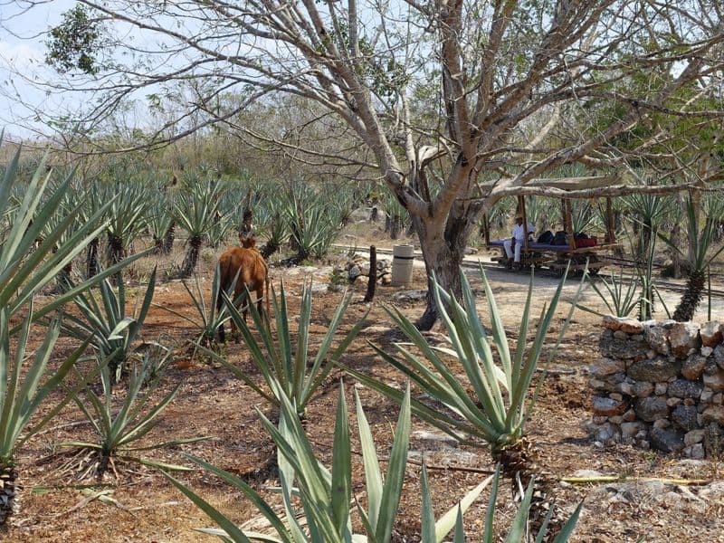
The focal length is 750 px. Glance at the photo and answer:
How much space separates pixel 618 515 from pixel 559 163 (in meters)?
4.92

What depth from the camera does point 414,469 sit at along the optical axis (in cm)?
471

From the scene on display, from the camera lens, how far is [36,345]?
8.09 metres

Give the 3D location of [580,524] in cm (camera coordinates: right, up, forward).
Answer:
(111, -129, 381)

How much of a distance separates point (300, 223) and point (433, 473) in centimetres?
1170

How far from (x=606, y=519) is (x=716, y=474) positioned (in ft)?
3.01

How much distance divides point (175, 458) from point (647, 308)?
516cm

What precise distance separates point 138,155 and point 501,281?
295 inches

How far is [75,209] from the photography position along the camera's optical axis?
9.64 feet

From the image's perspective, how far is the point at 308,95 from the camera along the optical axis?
27.0 feet

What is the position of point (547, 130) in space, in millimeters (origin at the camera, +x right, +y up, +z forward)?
(2450, 1854, 9867)

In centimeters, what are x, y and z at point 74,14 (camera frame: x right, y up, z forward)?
(-298, 267, 778)

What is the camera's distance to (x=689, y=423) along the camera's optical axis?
5.10 meters

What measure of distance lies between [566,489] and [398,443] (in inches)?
100

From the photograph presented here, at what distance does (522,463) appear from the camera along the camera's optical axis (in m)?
3.19

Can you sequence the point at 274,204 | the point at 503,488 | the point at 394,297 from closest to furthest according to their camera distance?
the point at 503,488 → the point at 394,297 → the point at 274,204

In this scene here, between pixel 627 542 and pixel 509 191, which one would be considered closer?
pixel 627 542

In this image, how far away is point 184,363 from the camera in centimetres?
732

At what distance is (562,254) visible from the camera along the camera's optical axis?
596 inches

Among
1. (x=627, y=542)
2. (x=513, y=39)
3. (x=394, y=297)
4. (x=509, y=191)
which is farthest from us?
(x=394, y=297)

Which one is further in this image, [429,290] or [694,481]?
[429,290]

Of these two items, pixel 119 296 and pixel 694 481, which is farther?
pixel 119 296

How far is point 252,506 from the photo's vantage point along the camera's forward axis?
4.27 m
